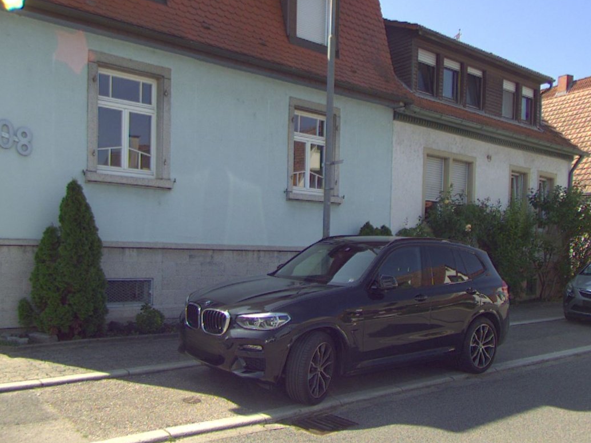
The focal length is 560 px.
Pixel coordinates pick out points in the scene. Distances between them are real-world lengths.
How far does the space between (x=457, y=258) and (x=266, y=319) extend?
3.24 m

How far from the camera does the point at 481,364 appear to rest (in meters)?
7.73

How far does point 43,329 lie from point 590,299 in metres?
10.8

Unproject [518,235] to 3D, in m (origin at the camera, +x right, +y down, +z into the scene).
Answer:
(5.71, 0.38, 15.26)

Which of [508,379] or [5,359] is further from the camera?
[508,379]

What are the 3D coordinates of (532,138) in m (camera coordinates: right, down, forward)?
(6.71, -2.24, 17.10)

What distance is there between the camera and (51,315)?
730cm

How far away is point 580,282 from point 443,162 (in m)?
4.25

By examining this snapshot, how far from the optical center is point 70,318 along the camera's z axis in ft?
24.6

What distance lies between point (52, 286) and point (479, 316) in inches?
228

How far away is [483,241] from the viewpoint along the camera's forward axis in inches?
629

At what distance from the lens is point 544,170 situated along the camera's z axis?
18.5 meters

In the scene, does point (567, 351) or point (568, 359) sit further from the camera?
point (567, 351)

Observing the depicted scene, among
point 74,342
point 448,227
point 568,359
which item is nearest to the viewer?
point 74,342

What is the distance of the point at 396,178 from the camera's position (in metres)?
13.6

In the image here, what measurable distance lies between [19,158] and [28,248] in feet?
4.10

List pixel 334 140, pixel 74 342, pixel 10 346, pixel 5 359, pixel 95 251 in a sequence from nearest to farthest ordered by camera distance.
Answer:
pixel 5 359, pixel 10 346, pixel 74 342, pixel 95 251, pixel 334 140

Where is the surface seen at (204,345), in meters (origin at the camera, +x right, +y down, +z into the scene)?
(-0.93, 1.21, 5.56)

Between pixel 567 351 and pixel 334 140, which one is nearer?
pixel 567 351

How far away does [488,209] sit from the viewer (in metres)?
14.9

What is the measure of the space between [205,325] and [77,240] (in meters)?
2.99

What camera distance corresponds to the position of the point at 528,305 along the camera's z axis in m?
14.6

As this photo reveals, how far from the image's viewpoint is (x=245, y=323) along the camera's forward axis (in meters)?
5.43
